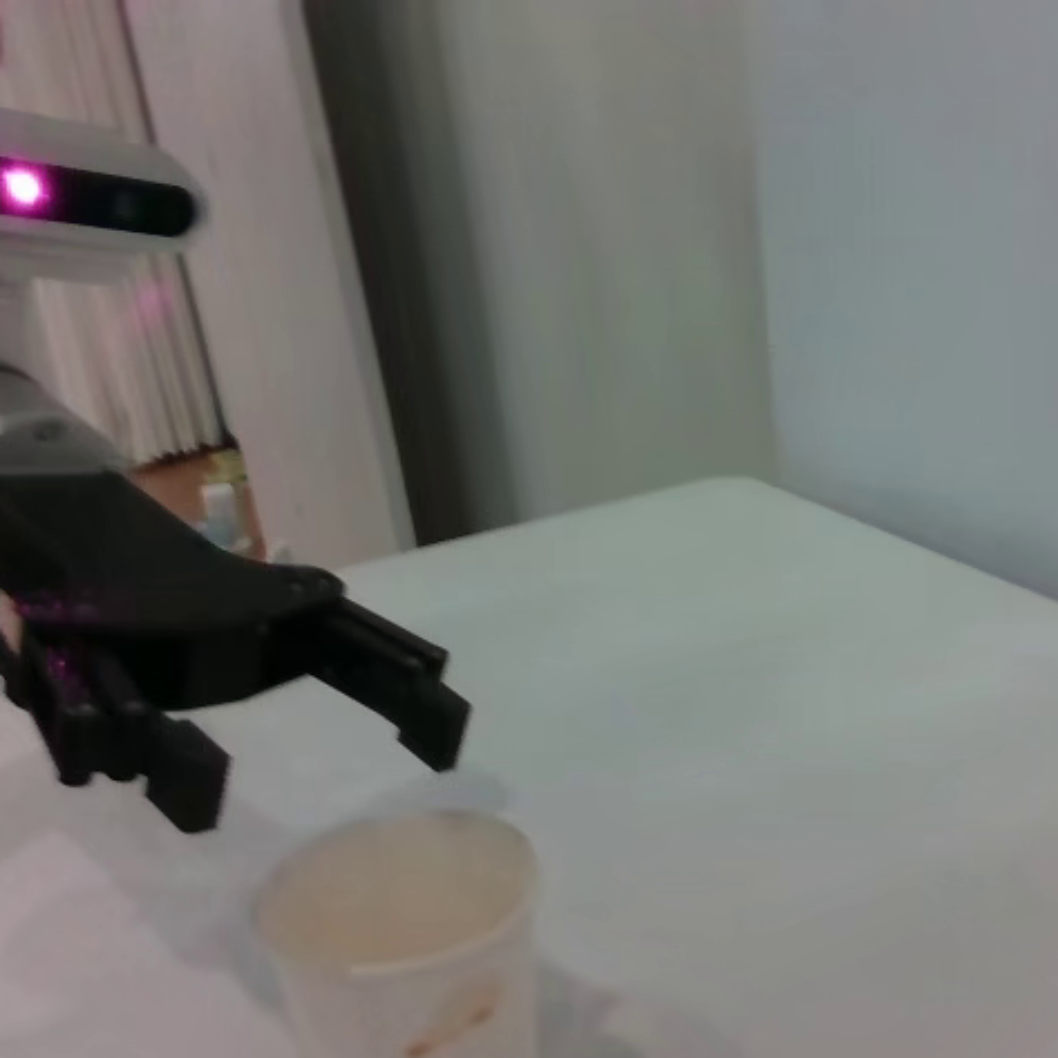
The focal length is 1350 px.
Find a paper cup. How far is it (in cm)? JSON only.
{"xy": [397, 922], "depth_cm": 37.9}
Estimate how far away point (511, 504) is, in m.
1.92
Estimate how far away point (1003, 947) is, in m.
0.44
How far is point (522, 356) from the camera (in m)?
1.74
